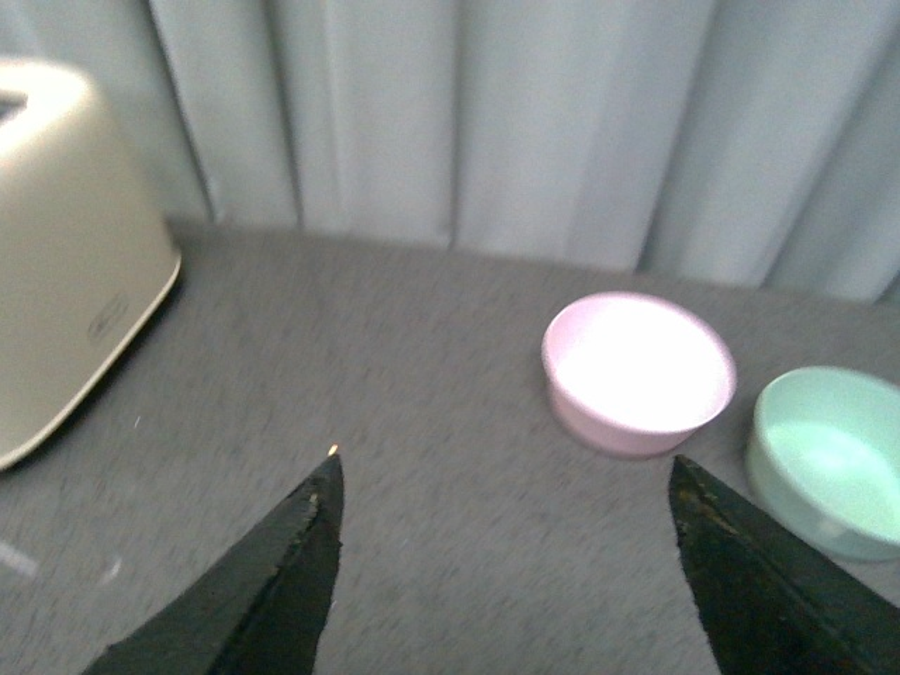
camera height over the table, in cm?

about 30.3 centimeters

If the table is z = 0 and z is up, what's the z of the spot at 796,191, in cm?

about 9.0 centimeters

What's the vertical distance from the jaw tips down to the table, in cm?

about 21.6 centimeters

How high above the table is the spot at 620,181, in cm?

about 8.6 centimeters

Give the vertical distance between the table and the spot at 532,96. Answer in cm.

about 14.3 centimeters

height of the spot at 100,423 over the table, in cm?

about 0.0 centimeters

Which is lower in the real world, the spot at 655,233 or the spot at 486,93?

the spot at 655,233

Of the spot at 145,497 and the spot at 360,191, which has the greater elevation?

the spot at 360,191

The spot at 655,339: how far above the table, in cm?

about 2.2 centimeters

